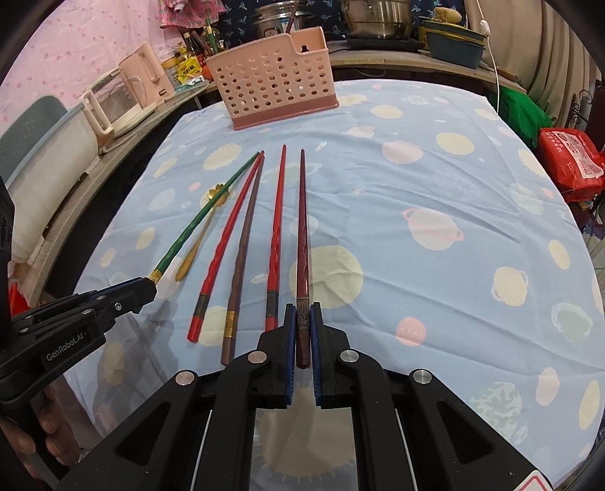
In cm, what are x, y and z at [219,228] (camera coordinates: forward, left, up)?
(22.0, 8.3, 2.5)

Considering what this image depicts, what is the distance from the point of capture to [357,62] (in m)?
0.48

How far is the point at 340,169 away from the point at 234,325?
178 mm

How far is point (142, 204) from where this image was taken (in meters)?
0.30

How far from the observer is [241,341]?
0.15 meters

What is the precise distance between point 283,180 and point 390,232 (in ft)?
0.41

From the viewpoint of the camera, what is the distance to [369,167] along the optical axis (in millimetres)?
223

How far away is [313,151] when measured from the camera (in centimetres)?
25.9

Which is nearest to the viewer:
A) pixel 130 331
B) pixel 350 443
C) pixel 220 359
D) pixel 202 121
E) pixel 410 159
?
pixel 350 443

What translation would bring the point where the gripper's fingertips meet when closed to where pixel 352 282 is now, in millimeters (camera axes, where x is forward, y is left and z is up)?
(30, -32, 17)

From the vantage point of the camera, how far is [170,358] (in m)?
0.15

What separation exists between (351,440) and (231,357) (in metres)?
0.10

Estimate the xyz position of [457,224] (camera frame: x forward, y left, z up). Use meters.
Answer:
(0.164, -0.128, 0.025)

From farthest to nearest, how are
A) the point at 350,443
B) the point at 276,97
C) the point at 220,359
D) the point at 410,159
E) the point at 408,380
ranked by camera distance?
the point at 276,97, the point at 410,159, the point at 220,359, the point at 350,443, the point at 408,380

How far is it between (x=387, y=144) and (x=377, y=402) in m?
0.26

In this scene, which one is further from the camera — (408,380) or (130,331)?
(130,331)

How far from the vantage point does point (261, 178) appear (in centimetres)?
25.0

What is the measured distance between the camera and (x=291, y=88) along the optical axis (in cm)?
29.9

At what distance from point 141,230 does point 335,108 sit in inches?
13.50

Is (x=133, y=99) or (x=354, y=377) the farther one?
(x=133, y=99)

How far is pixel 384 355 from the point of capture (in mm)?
127

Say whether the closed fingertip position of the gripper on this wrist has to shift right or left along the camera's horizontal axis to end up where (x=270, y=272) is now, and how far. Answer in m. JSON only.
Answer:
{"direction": "left", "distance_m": 0.026}

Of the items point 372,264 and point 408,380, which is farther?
point 372,264

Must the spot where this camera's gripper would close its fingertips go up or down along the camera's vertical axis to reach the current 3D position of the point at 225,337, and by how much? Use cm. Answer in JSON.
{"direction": "down", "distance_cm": 2.2}

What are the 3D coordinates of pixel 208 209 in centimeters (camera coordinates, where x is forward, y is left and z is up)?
(22.4, 9.8, 4.6)

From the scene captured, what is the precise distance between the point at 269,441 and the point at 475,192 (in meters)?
0.27

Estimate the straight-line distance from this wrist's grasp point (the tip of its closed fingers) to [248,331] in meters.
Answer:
0.05
